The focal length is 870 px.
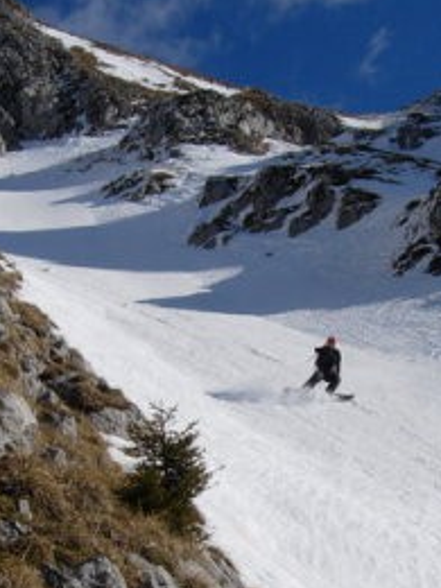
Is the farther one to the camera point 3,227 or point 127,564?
point 3,227

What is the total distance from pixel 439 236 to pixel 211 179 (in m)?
25.2

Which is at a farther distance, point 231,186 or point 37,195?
point 37,195

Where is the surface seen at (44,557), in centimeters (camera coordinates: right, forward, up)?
(-154, 738, -228)

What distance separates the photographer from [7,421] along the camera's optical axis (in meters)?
9.61

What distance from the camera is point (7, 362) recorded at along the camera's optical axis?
13797mm

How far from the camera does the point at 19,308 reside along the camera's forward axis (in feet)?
65.2

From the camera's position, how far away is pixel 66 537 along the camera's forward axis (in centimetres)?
778

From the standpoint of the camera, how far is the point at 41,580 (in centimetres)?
711

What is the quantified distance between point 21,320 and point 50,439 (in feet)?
28.6

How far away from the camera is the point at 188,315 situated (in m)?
37.9

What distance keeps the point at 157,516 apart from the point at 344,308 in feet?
112

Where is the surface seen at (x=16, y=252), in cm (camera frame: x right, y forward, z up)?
(-1341, 5938, 259)

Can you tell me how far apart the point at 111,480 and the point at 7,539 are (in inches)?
114

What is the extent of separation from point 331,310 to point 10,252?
25.4 m

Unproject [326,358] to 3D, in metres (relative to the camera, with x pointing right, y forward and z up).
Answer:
(3.16, 25.86, -1.92)

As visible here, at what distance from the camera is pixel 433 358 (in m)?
32.7

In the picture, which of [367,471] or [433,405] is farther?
[433,405]

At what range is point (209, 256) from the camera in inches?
2249

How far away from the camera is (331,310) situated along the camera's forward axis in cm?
4252

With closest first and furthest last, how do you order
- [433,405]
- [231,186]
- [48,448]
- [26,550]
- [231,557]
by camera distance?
[26,550]
[48,448]
[231,557]
[433,405]
[231,186]

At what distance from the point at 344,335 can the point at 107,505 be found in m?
29.3

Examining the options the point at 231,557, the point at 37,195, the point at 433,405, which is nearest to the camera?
the point at 231,557
